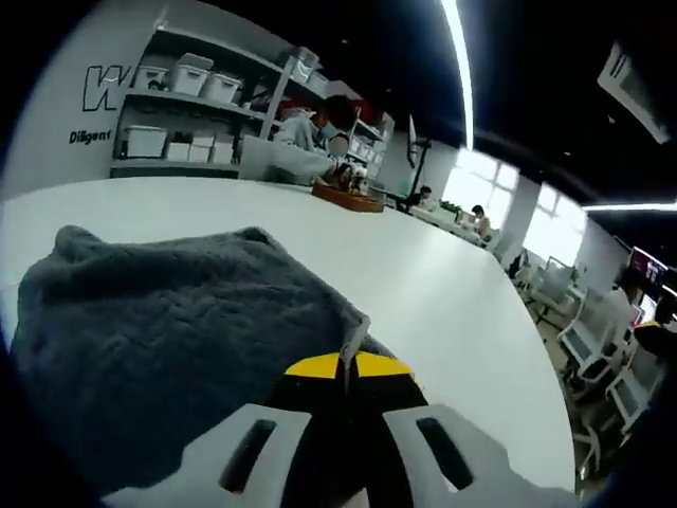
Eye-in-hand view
Work out how far the point at 515,211 is from the camera's viewpoint. Use metres. Round it.
4.22m
Which object has the greater depth, the point at 490,409 or the point at 358,378?
the point at 490,409
Tell me how far into the scene the point at 366,289 sits, measured from the camera. Use metres. Round it.
0.32m
Depth estimate for the point at 223,276, please. Use metres. Round it.
0.21m
Could you tell me how far apart the point at 274,74 and the point at 515,211 really are in metres? Round it.
5.62m
Which one's nearer, the point at 365,148 or the point at 274,74?
the point at 274,74
The point at 366,289 is how far from the point at 358,378 in metres? Round it.
0.24m
